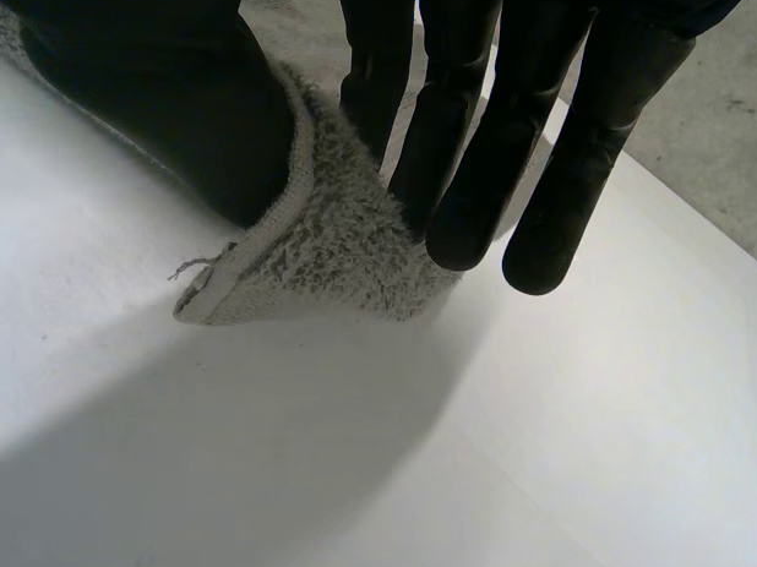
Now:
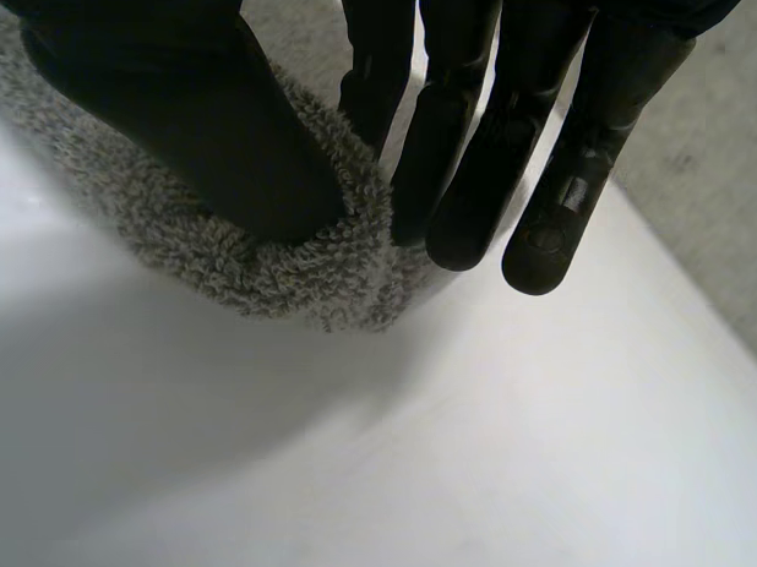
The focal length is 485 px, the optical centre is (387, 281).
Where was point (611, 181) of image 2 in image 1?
hidden
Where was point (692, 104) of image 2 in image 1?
out of view
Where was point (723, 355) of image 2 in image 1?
[644, 196]
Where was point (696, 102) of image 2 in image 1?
out of view
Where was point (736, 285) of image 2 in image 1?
[647, 130]
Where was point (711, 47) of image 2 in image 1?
out of view
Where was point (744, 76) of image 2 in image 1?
out of view
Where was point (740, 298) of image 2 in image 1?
[653, 140]
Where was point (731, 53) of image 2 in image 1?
out of view
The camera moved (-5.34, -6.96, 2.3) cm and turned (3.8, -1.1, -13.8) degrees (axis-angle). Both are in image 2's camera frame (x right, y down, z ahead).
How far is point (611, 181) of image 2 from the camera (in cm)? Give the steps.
Match in image 1: hidden, so can't triangulate
Estimated depth ≈ 61.3 cm
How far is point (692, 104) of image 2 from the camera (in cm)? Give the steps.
Match in image 1: out of view, so can't triangulate
Estimated depth ≈ 54.7 cm
